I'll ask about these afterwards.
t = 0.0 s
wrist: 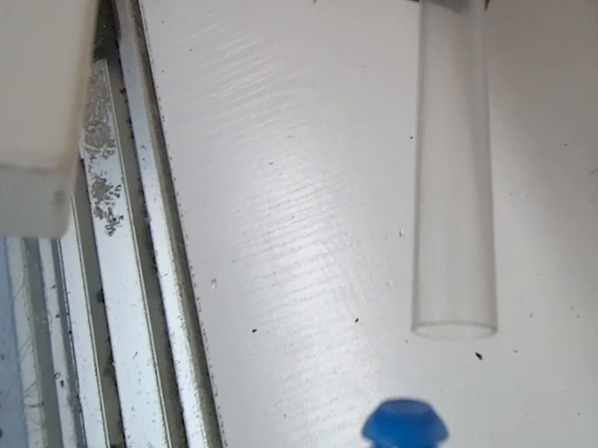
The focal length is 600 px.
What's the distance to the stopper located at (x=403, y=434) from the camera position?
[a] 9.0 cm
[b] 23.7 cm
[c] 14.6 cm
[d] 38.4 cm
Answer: a
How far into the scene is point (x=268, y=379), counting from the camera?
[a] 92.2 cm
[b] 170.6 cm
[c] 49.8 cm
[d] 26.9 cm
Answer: d
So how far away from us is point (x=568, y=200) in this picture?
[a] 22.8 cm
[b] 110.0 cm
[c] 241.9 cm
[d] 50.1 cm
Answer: a
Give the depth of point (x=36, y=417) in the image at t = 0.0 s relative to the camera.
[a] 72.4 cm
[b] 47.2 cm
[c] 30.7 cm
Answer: c
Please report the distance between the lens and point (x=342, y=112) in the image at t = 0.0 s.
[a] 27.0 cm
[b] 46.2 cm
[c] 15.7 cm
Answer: a
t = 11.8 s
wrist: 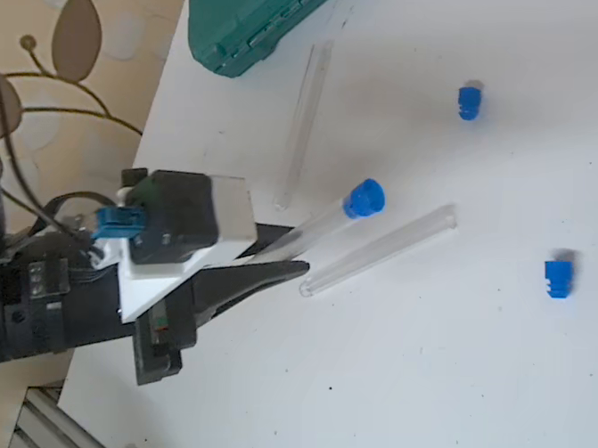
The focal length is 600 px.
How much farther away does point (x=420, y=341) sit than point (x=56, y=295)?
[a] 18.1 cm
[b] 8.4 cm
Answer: b
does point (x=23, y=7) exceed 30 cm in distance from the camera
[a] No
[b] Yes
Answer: b
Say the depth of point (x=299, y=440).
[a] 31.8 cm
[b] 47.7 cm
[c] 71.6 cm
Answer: b
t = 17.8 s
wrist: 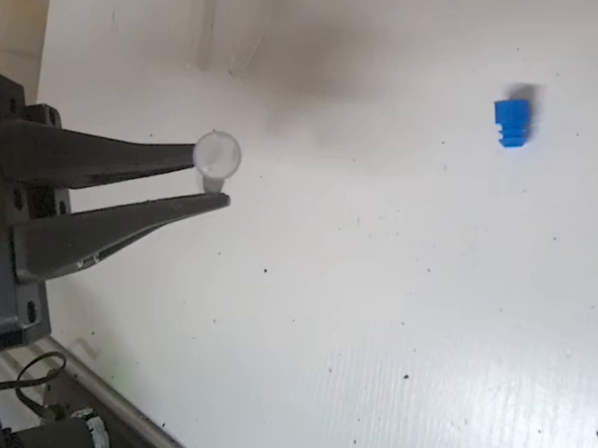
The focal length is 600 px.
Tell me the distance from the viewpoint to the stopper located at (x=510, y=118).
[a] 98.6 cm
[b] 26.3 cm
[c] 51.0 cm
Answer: b
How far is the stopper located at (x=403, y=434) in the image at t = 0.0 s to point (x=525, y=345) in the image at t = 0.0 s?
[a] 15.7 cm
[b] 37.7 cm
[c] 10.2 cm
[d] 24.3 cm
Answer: a
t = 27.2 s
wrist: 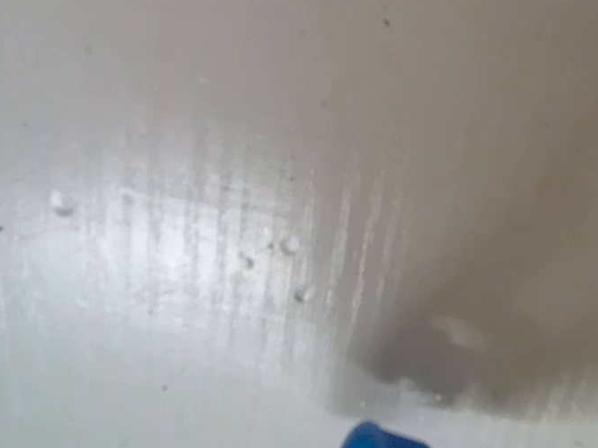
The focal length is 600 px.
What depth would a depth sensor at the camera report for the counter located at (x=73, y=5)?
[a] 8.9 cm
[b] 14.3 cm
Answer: a
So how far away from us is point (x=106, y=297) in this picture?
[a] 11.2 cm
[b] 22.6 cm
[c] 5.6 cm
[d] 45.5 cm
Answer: a
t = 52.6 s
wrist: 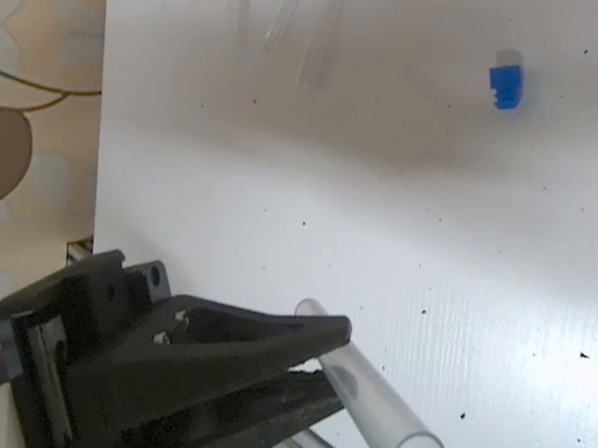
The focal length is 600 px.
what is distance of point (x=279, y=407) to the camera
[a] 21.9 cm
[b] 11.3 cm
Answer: a
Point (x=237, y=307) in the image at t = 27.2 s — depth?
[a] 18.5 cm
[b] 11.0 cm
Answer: b
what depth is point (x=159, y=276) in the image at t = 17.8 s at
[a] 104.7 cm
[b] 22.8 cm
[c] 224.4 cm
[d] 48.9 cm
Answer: d
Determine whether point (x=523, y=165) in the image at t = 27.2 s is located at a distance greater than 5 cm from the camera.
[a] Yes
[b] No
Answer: a
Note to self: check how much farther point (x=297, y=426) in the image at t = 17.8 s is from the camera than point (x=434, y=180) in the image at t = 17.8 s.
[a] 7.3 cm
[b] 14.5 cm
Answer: a
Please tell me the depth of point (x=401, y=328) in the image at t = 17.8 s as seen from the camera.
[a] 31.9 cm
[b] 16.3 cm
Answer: a
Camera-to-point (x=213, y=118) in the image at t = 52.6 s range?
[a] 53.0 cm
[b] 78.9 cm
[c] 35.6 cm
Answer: a
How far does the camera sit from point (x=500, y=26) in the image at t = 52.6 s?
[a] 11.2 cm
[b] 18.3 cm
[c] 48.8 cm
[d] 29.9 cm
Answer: d
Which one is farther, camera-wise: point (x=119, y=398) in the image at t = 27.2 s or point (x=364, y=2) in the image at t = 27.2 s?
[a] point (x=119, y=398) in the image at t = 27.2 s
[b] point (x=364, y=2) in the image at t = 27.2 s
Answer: a
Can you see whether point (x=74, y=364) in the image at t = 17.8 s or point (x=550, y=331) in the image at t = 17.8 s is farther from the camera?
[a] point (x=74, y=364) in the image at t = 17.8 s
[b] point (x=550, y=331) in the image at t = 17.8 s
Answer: a
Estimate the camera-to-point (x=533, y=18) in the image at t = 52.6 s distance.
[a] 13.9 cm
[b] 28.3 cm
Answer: b
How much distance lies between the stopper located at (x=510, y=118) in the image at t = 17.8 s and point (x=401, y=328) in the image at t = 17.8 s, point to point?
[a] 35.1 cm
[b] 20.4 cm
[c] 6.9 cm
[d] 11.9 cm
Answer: d
